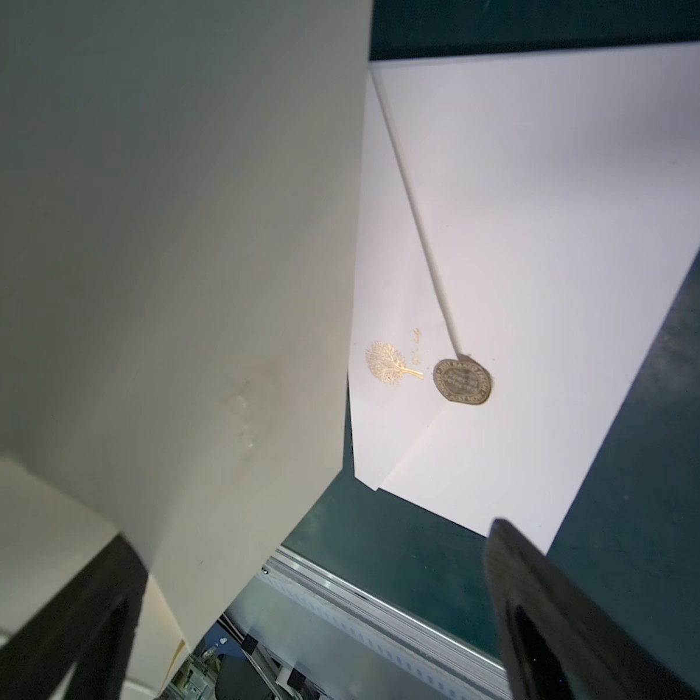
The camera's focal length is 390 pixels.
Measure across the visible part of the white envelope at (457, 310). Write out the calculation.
Actual span ~ 22.5 cm
Edges: (369, 487), (588, 51)
Span in the image = sqrt((588 - 369)**2 + (487 - 51)**2) = 488 px
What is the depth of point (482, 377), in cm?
16.5
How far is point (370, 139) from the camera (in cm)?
13.7
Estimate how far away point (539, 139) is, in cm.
11.2
